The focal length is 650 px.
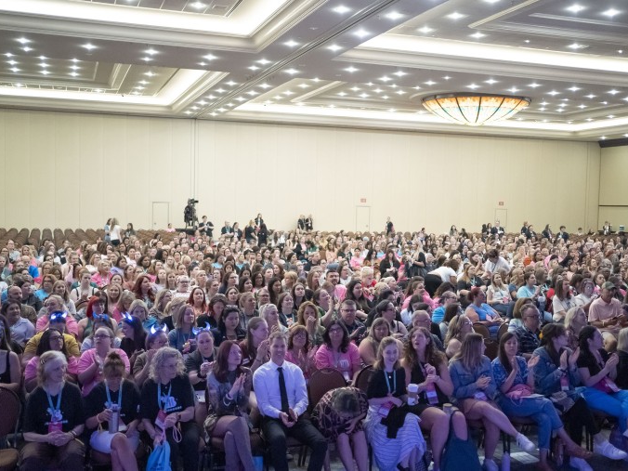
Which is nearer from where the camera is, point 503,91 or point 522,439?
point 522,439

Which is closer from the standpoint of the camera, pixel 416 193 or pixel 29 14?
pixel 29 14

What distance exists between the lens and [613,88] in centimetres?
1718

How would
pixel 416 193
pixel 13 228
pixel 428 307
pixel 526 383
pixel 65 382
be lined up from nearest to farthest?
pixel 65 382, pixel 526 383, pixel 428 307, pixel 13 228, pixel 416 193

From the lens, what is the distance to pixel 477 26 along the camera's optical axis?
12.5m

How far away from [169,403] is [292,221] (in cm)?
2233

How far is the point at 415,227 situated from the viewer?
28.9 m

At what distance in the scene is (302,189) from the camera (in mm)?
27254

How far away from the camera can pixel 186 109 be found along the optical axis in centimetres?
2261

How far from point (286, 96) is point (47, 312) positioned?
52.7ft

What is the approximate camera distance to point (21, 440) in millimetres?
6070

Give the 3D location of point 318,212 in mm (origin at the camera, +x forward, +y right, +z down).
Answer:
(27515, 178, -982)

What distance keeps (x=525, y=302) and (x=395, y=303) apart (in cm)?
223

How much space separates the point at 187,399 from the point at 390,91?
1628 centimetres

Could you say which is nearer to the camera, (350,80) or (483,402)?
(483,402)

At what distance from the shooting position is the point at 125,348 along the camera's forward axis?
6244 millimetres

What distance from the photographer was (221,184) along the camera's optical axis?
26105 mm

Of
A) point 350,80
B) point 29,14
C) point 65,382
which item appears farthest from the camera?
point 350,80

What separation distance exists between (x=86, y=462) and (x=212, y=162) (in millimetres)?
21747

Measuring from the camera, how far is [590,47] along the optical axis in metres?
14.1

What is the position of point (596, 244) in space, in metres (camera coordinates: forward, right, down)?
(17.24, 7.52, 0.25)

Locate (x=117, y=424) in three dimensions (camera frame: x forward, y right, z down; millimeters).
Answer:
(4776, -1439, 1381)

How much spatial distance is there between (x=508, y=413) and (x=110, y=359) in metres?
3.34
